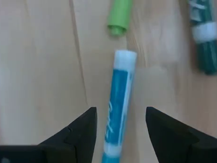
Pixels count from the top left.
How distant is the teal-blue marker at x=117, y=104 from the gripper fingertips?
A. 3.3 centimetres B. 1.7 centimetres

B

